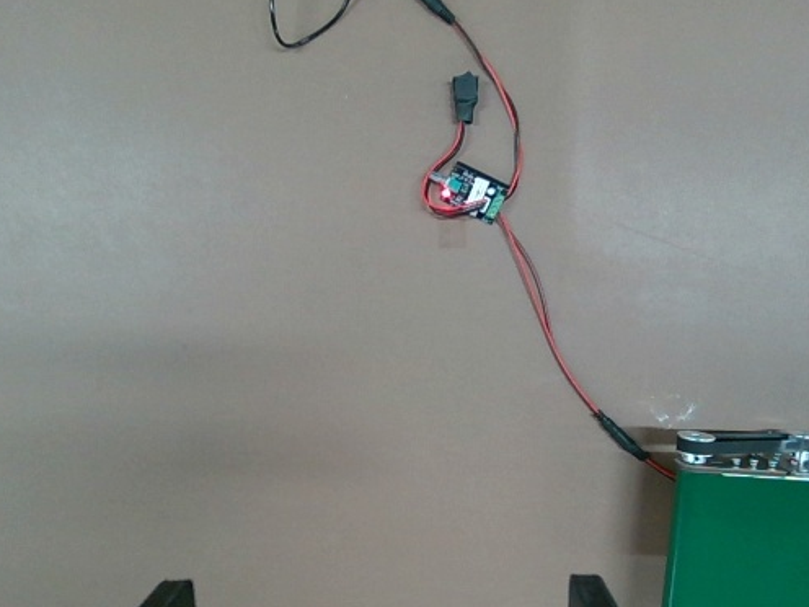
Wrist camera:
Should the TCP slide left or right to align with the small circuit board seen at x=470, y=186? Right
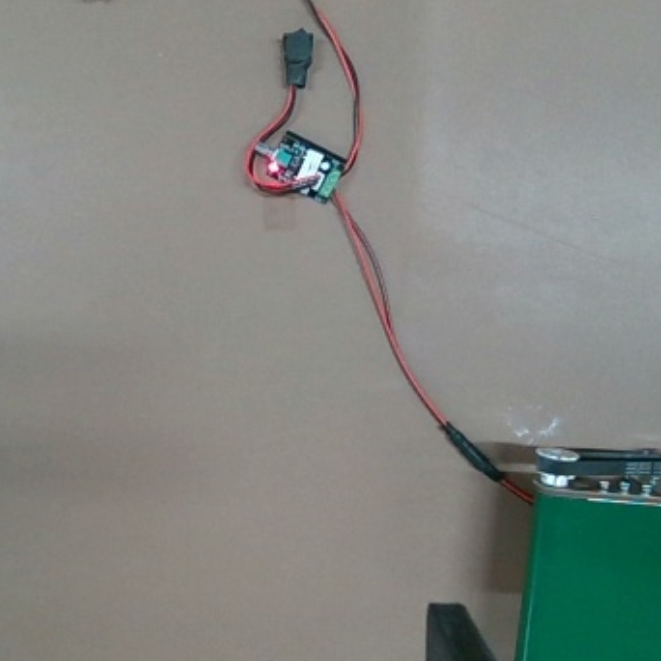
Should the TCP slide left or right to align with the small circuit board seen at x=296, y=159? Right
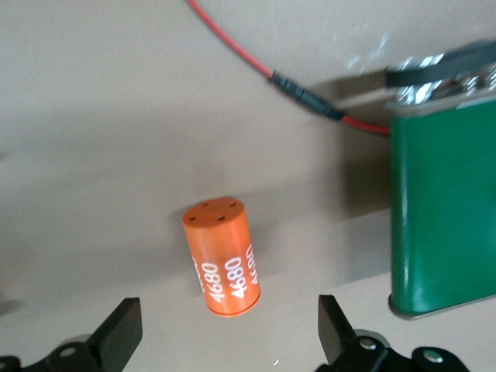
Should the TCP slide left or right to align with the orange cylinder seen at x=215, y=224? Left
